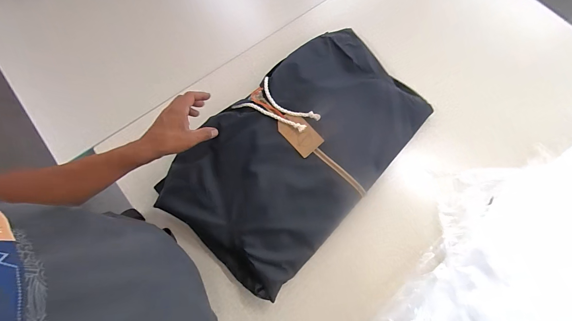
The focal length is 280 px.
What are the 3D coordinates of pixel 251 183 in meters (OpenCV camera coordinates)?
(-0.069, 0.045, 0.552)

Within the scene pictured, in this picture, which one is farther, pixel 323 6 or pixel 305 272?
pixel 323 6

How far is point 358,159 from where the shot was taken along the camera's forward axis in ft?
1.947

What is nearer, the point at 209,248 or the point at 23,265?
the point at 23,265

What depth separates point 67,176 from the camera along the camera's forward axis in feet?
1.263

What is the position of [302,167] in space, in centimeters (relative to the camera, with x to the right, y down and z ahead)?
(3.5, 1.4, 56.9)

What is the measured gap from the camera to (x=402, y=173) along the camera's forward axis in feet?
2.009

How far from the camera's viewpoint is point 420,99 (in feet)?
2.155

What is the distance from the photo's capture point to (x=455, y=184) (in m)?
0.603

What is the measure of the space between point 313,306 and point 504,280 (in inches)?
14.28

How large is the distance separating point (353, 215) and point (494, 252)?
27.8cm

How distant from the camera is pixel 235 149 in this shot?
568 mm

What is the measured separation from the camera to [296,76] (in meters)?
0.625

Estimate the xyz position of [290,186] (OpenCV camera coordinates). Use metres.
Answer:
(0.010, 0.052, 0.552)

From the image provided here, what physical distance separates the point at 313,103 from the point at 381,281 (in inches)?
15.33

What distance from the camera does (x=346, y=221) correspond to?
1.915 feet

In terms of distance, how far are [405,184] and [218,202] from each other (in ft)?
1.313

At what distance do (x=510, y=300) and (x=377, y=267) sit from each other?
23.4 cm

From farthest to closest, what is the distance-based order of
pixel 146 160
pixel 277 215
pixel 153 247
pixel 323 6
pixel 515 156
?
1. pixel 323 6
2. pixel 515 156
3. pixel 277 215
4. pixel 146 160
5. pixel 153 247

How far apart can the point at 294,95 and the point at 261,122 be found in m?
0.095

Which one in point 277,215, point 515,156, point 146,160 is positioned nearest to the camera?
point 146,160

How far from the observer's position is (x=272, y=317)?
1.711 ft

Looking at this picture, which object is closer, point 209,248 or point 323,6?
point 209,248
